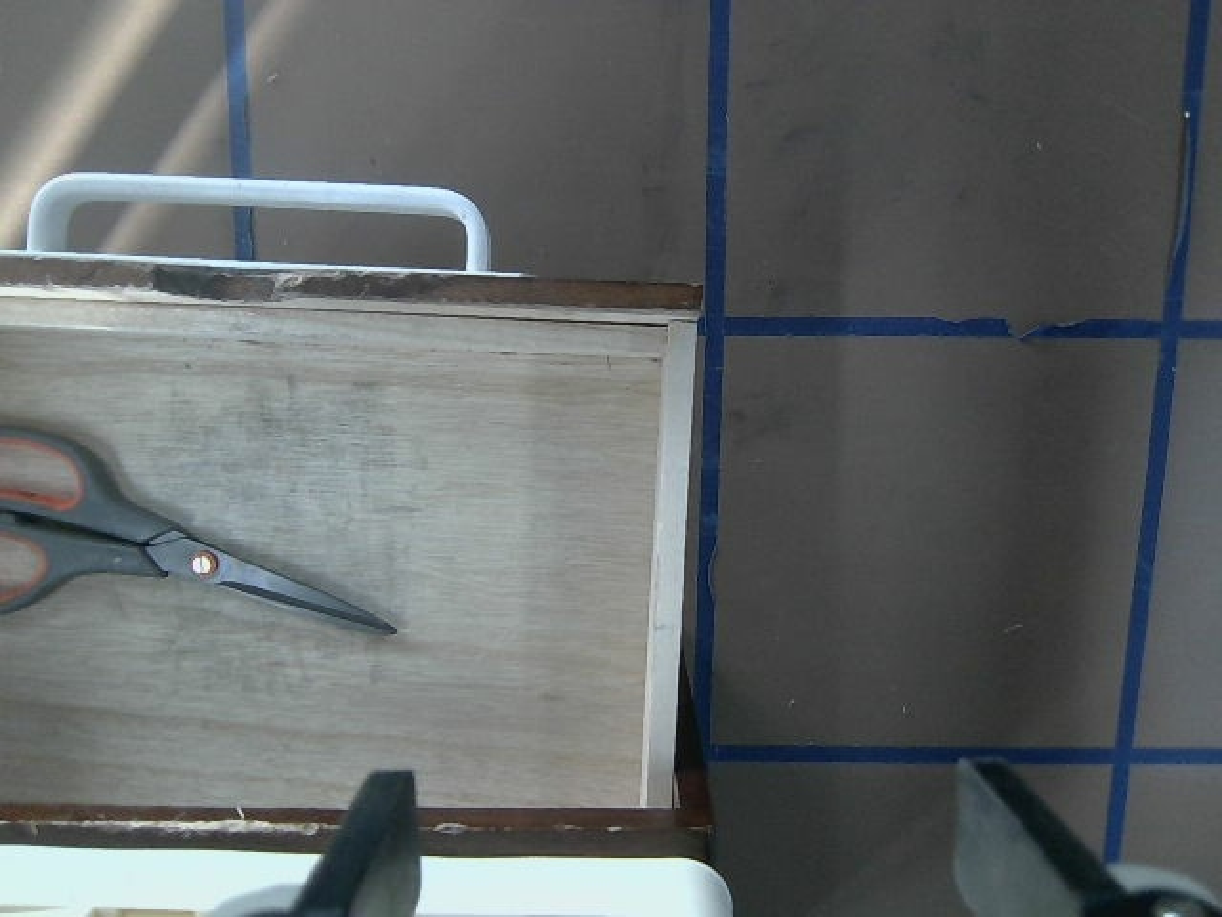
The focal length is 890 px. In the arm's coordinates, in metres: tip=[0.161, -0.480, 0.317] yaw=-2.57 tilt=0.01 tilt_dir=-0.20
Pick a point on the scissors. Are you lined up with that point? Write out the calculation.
Scissors: pixel (79, 526)
Spot straight below the gripper: (654, 575)
Error right in the picture ≈ -0.228 m
Error up in the picture ≈ 0.017 m
Picture right, in the arm's axes = (cos(yaw), sin(yaw)) = (cos(-2.57), sin(-2.57)) = (-0.841, -0.541)
Picture up, in the arm's axes = (-sin(yaw), cos(yaw)) = (0.541, -0.841)
Move = error right × picture right + error up × picture up = -0.228 × (-0.841, -0.541) + 0.017 × (0.541, -0.841) = (0.201, 0.109) m
New position = tip + move = (0.161, -0.480) + (0.201, 0.109) = (0.362, -0.371) m
Distance to move = √(0.201² + 0.109²) = 0.229 m
Lined up (within 0.02 m)? 0.229 ≥ 0.02, so no
